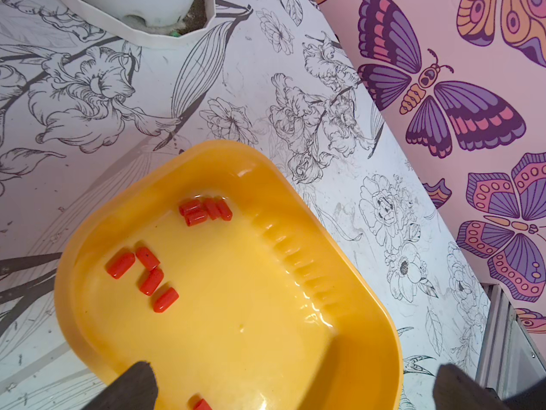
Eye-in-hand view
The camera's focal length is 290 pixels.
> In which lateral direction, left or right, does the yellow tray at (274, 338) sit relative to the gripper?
left
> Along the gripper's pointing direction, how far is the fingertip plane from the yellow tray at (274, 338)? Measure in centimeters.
12.3
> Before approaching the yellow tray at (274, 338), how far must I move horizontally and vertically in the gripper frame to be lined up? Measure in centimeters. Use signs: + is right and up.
[-2.0, -12.0]
